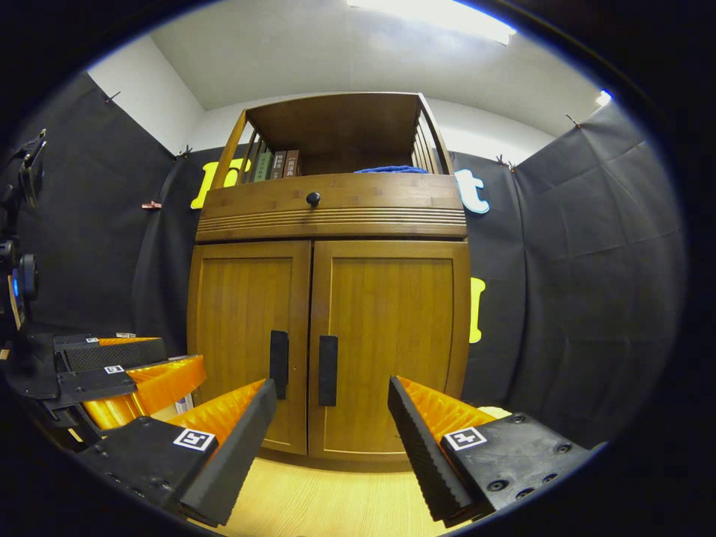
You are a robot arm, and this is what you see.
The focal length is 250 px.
how far apart the point at (x=283, y=415) and the point at (x=294, y=359)
Measure in mm. Answer in JSON.
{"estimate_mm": 148}
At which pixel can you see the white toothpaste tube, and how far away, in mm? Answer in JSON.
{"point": null, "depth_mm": null}
Find the brown wooden double-door shoe cabinet. Give the pixel, then the depth in mm. Answer in JSON.
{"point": [330, 327], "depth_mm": 394}
What's the distance to the point at (x=432, y=117) from the camera position in mm? Answer in JSON.
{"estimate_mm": 512}
